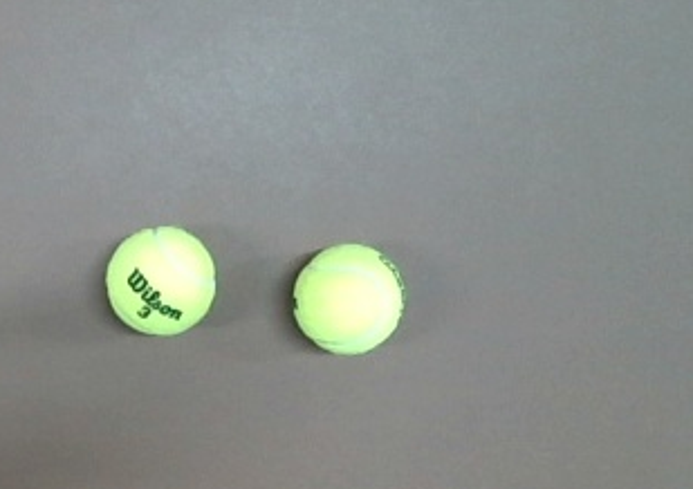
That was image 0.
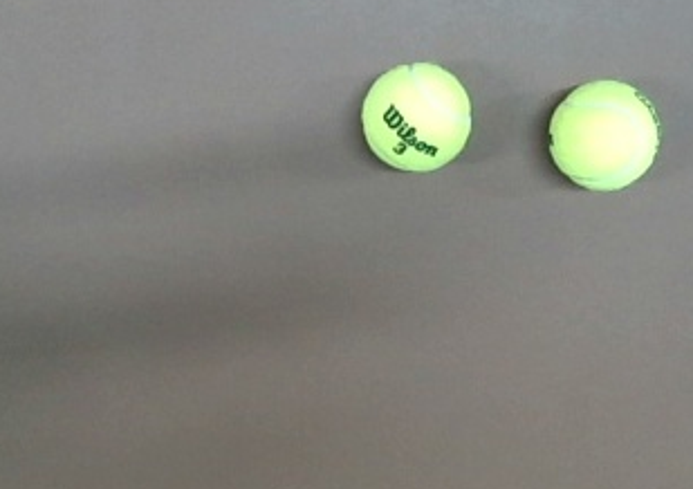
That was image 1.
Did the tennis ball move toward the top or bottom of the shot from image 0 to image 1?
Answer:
Top.
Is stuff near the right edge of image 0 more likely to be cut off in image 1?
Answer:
Yes.
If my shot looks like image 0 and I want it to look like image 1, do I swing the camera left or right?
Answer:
Left.
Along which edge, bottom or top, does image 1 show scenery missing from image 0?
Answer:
Bottom.
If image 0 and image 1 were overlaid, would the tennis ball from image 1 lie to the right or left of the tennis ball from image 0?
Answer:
Right.
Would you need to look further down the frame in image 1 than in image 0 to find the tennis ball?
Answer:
No.
